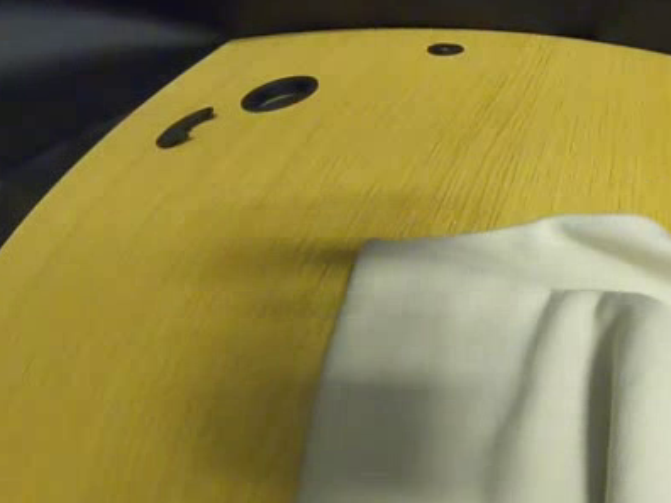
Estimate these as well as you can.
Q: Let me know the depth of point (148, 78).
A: 49.3 cm.
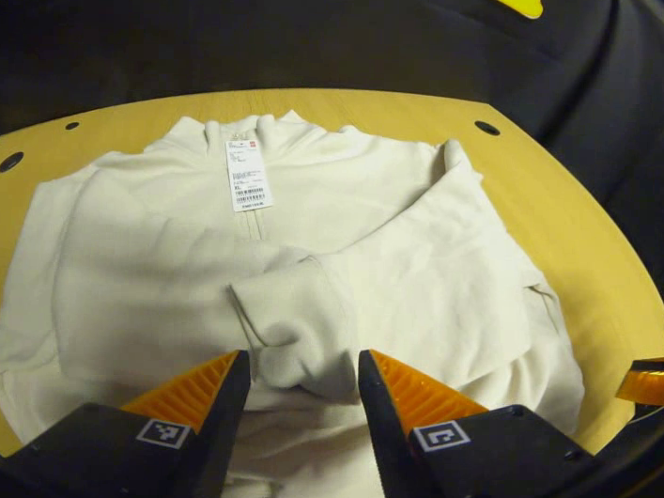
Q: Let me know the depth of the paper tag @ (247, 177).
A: 27.9 cm.
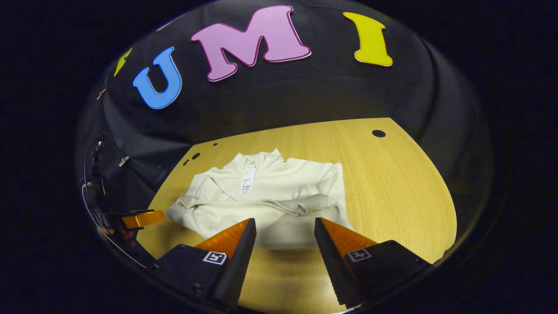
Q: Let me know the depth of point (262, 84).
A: 43.4 cm.
